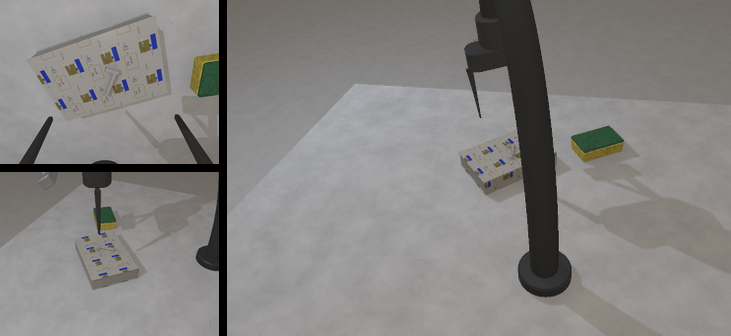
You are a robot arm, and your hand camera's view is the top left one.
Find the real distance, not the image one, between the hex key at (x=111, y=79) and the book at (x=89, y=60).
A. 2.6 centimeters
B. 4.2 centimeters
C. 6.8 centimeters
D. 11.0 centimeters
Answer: B
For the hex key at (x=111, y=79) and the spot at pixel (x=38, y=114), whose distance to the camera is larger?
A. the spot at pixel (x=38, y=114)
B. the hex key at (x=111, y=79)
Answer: A
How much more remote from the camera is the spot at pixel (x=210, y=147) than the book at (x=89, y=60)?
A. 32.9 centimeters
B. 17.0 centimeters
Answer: B
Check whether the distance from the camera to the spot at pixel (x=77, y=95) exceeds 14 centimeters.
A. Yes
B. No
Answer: A
